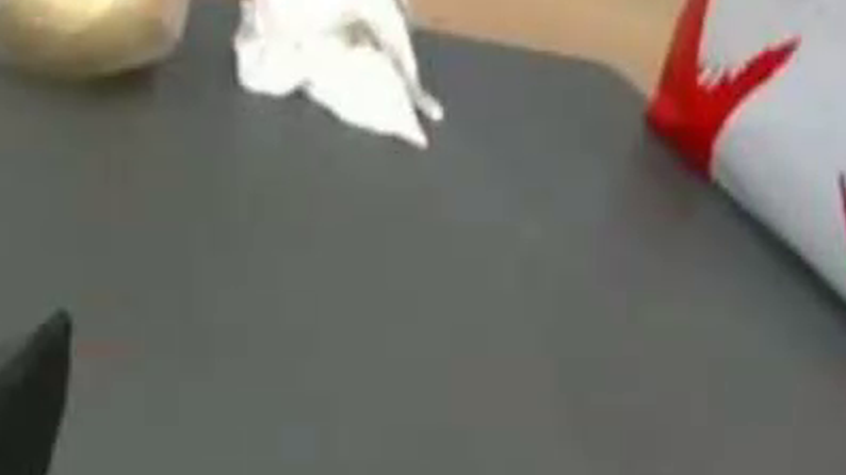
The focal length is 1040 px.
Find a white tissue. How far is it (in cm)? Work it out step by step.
Position in the image: (322, 30)
Edges: (246, 1), (415, 61)
Apparent size = sqrt((415 - 246)^2 + (61 - 1)^2) = 179 px
Actual size ≈ 8.1 cm
Distance = focal length * actual size / apparent size = 1040 * 8.1 / 179 = 47.1 cm
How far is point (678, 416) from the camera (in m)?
0.346
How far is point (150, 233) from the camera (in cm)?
33.3
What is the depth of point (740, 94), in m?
0.475
